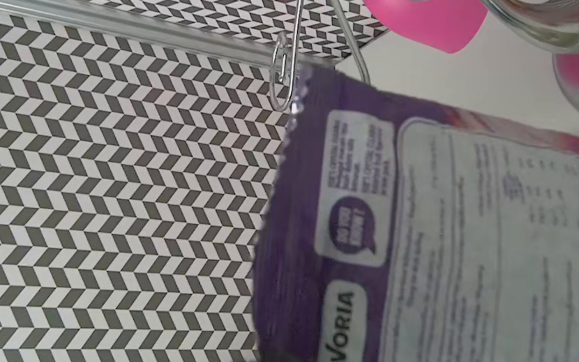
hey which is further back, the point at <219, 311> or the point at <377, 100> The point at <219, 311>.
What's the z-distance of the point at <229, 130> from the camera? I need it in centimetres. About 81.9 cm.
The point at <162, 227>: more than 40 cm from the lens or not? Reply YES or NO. YES.
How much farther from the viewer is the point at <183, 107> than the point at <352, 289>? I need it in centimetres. About 68.2 cm.
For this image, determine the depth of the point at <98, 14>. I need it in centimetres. About 68.7 cm.
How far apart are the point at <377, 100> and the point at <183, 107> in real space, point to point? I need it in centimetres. About 70.9 cm.
